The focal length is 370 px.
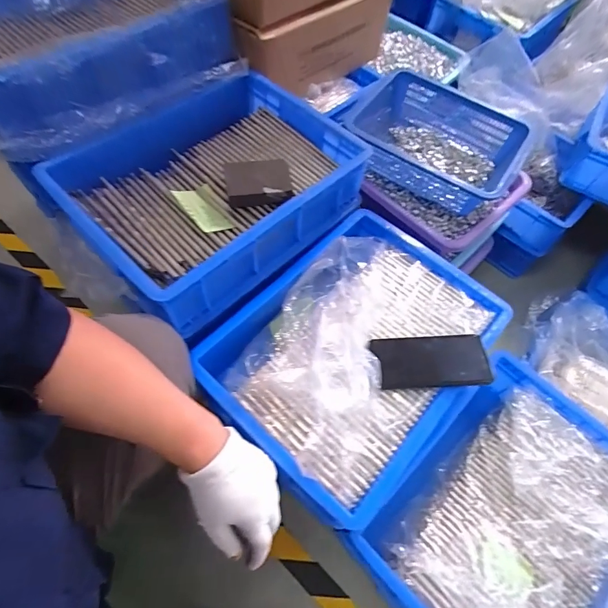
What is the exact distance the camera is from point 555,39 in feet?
3.654

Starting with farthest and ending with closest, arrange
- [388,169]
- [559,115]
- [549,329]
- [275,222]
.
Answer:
[559,115] > [549,329] > [388,169] > [275,222]

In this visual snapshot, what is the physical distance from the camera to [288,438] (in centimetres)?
47.5

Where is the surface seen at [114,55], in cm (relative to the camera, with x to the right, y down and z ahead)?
(-27.3, -35.7, 53.8)

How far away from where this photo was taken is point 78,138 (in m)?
0.530

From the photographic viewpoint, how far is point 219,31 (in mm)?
585

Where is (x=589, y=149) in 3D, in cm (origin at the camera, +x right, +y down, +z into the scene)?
(59.6, -32.2, 78.2)

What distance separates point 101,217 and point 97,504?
14.62 inches

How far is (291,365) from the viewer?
0.515m

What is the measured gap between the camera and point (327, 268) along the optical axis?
0.611 m

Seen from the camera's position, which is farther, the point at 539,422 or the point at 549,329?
the point at 549,329

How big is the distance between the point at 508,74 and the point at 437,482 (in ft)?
3.451

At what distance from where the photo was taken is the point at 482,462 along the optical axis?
598mm

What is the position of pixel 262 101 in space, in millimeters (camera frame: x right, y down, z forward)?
(-74, -364, 676)

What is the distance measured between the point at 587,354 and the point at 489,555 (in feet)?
1.422

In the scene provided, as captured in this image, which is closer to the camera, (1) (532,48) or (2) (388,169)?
(2) (388,169)

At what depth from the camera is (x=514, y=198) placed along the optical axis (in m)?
0.757

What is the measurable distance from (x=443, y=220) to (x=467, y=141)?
220 millimetres

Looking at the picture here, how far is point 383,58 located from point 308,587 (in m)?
1.222

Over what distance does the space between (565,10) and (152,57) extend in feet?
4.020

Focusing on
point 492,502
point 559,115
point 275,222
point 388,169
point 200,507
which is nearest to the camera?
point 200,507

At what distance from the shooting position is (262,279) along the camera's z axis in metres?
0.601

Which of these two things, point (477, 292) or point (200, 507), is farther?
point (477, 292)
